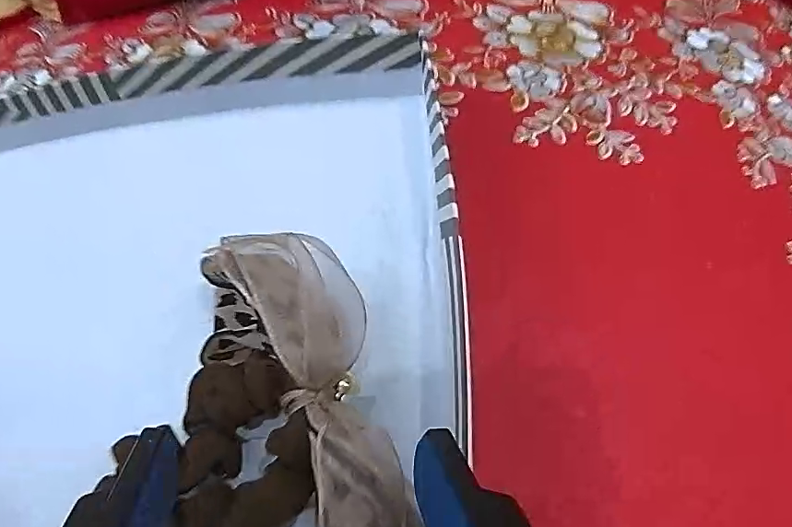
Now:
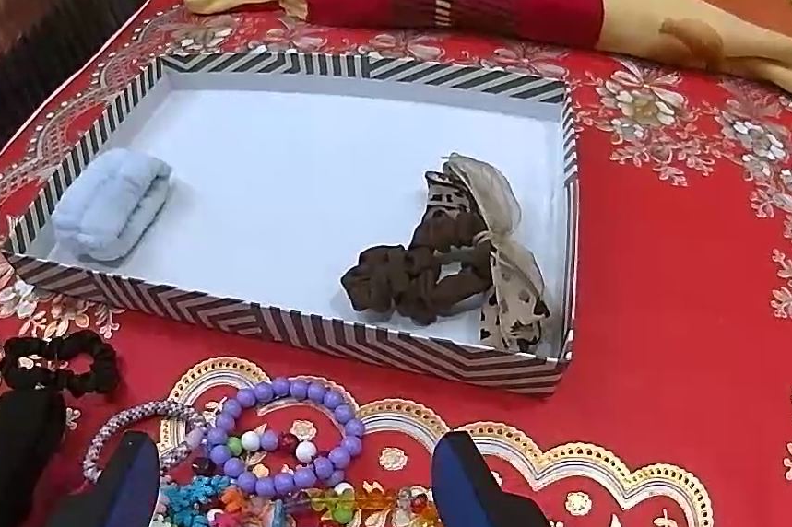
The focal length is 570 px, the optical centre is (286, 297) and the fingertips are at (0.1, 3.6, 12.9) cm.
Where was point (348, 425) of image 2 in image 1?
out of view
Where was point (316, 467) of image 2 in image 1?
out of view
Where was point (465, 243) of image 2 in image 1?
[267, 413]
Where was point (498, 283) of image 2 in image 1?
[327, 505]
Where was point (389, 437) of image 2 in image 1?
out of view
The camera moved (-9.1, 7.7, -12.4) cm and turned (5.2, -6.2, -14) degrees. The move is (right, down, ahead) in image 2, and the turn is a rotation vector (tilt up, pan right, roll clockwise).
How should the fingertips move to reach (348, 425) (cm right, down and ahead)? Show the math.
Same point in image 1: out of view, so can't triangulate
Estimated depth ≈ 25.5 cm
Right of the camera = (x - centre x) * depth / focal length = (348 - 286) * 25.5 / 570 = 2.8 cm
Down from the camera = (y - centre y) * depth / focal length = (425 - 297) * 25.5 / 570 = 5.7 cm
Offset = (right, down, depth) - fingertips = (2.8, 5.7, 25.5) - (0.1, 3.6, 12.9) = (2.7, 2.1, 12.6) cm
Between the fingers? no
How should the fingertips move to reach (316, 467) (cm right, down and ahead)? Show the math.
Same point in image 1: out of view, so can't triangulate
Estimated depth ≈ 23.7 cm
Right of the camera ≈ 1.3 cm
Down from the camera ≈ 7.3 cm
Offset = (right, down, depth) - fingertips = (1.3, 7.3, 23.7) - (0.1, 3.6, 12.9) = (1.2, 3.7, 10.8) cm
Between the fingers? no
